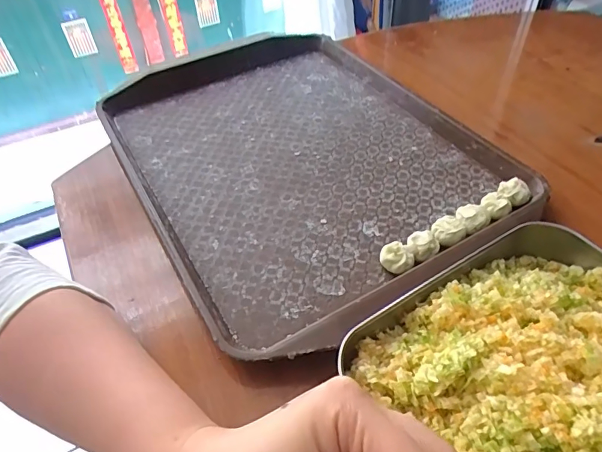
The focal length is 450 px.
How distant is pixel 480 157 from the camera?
0.429 m

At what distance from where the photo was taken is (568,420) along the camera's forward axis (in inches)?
8.05

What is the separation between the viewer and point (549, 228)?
0.309m

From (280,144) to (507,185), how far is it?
0.216m

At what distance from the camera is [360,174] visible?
42.4 centimetres

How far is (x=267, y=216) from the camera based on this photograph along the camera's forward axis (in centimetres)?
39.0

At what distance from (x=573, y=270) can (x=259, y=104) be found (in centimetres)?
36.3

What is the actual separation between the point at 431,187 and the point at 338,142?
4.22 inches

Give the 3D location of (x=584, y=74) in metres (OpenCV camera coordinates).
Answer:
(0.342, -0.183, 0.545)

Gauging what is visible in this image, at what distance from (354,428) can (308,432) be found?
1.8 cm

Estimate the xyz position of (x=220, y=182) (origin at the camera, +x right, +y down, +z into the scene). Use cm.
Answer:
(-7.6, -4.1, 42.6)

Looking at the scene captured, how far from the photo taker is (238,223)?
1.272 ft

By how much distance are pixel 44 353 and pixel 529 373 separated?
25.0 centimetres

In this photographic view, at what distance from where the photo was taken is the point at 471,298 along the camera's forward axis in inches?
10.57

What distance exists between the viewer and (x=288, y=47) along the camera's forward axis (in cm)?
58.7

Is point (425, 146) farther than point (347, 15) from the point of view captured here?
No

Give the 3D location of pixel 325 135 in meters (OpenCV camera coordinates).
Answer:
(0.026, -0.094, 0.469)

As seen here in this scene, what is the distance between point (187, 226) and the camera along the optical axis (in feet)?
1.281

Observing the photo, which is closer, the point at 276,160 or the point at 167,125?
the point at 276,160

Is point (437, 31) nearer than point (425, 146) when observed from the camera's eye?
No

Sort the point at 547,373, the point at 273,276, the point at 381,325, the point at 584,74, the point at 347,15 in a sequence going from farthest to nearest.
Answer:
the point at 347,15 > the point at 584,74 > the point at 273,276 > the point at 381,325 > the point at 547,373

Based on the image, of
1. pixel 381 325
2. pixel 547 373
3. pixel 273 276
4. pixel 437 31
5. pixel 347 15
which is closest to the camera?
pixel 547 373

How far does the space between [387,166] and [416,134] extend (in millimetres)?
64
